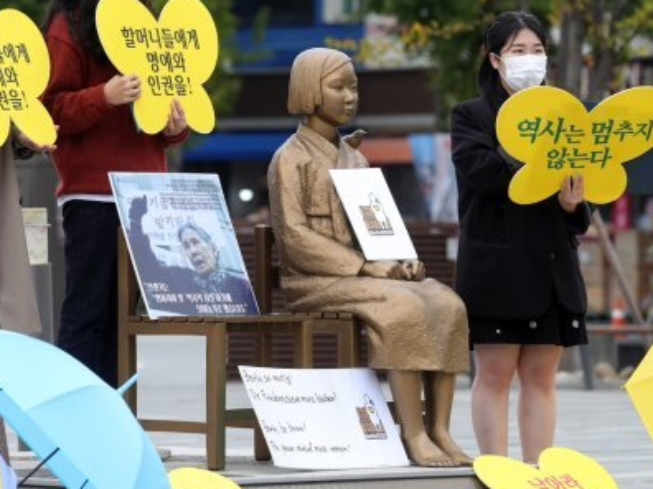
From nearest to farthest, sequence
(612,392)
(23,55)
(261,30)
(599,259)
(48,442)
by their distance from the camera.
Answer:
(48,442) → (23,55) → (612,392) → (599,259) → (261,30)

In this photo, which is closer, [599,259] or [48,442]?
[48,442]

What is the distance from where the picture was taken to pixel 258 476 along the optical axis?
1410 centimetres

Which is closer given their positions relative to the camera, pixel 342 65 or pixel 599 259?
pixel 342 65

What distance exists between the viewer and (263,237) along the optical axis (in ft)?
54.3

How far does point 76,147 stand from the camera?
1569 cm

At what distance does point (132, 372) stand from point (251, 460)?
2.53 ft

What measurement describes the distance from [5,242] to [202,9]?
182 cm

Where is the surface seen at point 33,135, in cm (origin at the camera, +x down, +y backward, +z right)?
(-37, -1446, -99)

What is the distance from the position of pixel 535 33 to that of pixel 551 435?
5.28 feet

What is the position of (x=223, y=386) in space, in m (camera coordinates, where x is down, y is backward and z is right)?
(0.51, -15.26, -0.37)

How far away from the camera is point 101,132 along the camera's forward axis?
15.7 meters

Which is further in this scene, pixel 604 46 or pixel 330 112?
pixel 604 46

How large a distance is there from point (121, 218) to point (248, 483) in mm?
1851

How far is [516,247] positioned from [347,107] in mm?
824

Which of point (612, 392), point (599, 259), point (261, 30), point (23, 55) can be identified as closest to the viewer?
point (23, 55)

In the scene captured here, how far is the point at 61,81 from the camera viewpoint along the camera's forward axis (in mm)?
15619

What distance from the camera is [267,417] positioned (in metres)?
15.0

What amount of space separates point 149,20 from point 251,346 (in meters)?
17.3

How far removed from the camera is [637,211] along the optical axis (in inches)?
2851

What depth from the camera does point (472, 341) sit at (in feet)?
52.7

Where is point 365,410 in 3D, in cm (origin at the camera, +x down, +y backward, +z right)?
(60, -1531, 14)

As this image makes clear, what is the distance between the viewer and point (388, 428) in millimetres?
15395
